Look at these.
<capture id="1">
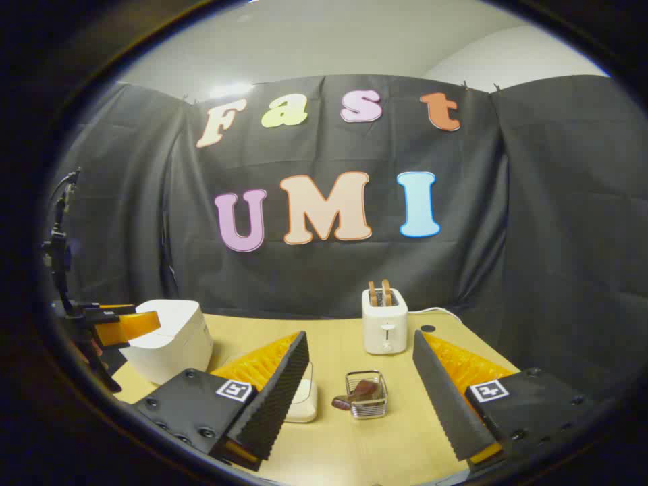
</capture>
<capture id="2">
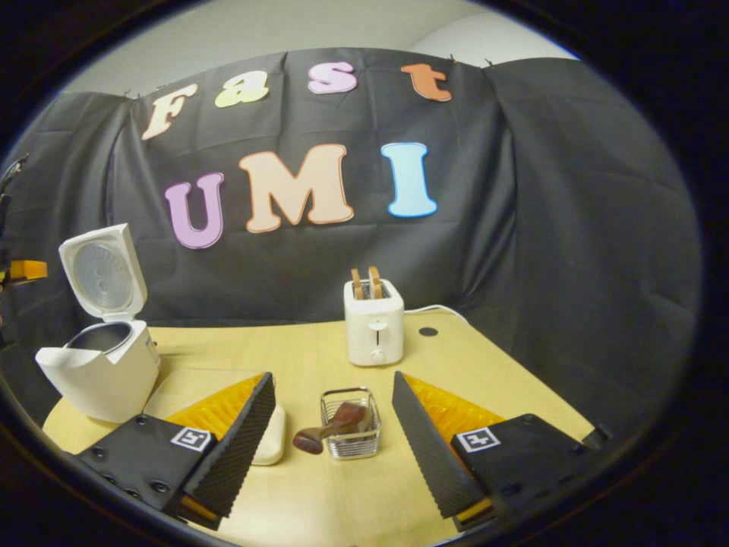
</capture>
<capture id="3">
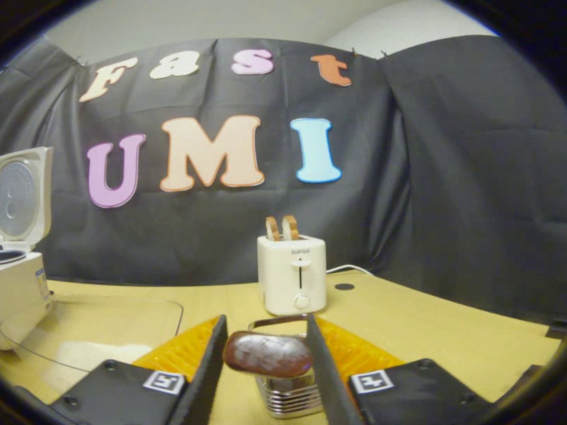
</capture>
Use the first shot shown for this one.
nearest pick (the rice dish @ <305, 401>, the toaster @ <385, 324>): the rice dish
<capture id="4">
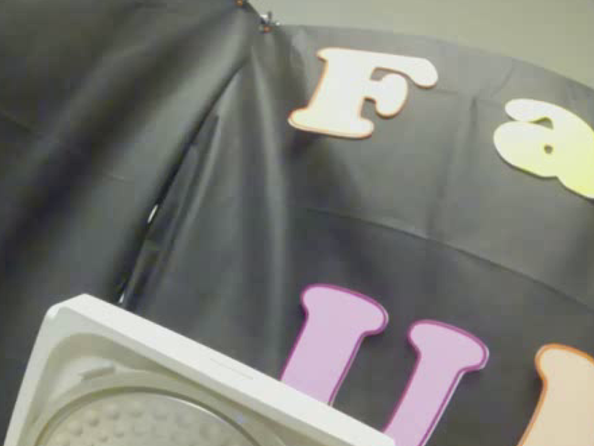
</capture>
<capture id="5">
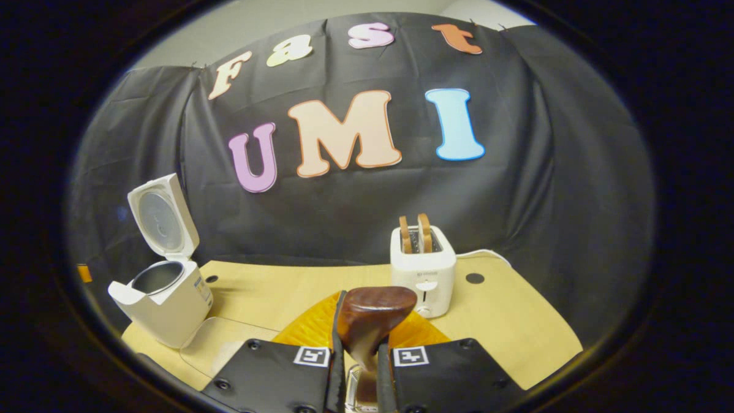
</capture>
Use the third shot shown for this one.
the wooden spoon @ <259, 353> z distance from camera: 9.7 centimetres
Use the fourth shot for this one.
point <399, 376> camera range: 61.8 centimetres
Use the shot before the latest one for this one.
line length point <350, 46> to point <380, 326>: 81.0 centimetres
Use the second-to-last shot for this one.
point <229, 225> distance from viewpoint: 81.2 centimetres
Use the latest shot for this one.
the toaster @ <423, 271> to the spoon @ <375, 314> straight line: 27.5 centimetres
